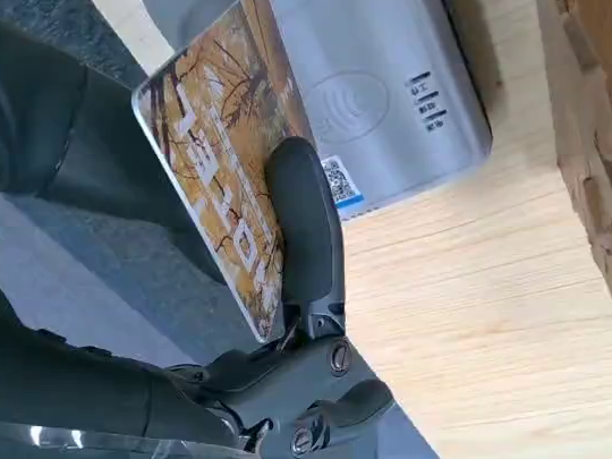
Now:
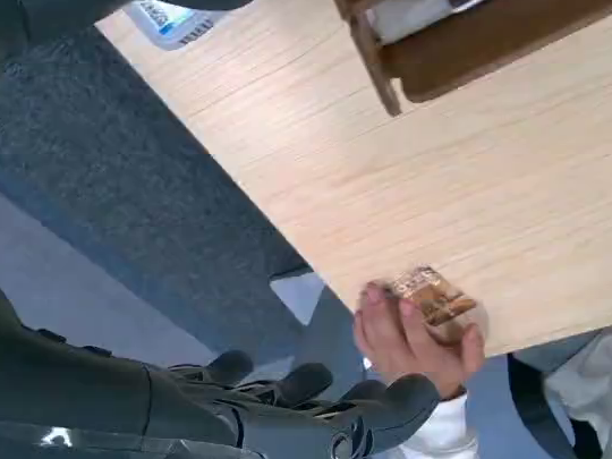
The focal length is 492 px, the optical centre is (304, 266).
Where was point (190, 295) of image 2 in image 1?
[205, 327]
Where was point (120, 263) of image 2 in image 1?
[137, 290]
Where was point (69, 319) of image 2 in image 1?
[77, 338]
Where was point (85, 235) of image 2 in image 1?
[105, 260]
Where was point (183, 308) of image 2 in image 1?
[195, 339]
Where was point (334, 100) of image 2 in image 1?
[482, 268]
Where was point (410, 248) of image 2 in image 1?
[515, 398]
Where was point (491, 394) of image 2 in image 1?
hidden
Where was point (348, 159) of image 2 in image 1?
[477, 319]
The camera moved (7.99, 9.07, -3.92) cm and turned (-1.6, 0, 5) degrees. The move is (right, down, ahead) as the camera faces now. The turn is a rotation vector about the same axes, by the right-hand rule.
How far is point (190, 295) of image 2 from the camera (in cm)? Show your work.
In image 1: (205, 327)
Lens distortion: small
Without the rotation = (205, 327) rotated by (1.6, 0, -5) degrees = (210, 321)
Shift in y = 321 - 295 = 26 px
Pixels from centre = 321 - 266 = 55 px
Depth = (focal length · move down - pixels from centre · move ahead) / shift = (492 · 9.07 - 55 · (-3.92)) / 26 = (4462.44 - (-215.6)) / 26 = 4678.04 / 26 = 179.9 cm
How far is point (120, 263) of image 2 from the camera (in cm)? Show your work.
In image 1: (137, 290)
Lens distortion: small
Without the rotation = (137, 290) rotated by (1.6, 0, -5) degrees = (139, 291)
Shift in y = 291 - 263 = 28 px
Pixels from centre = 291 - 266 = 25 px
Depth = (focal length · move down - pixels from centre · move ahead) / shift = (492 · 9.07 - 25 · (-3.92)) / 28 = (4462.44 - (-98)) / 28 = 4560.44 / 28 = 162.9 cm
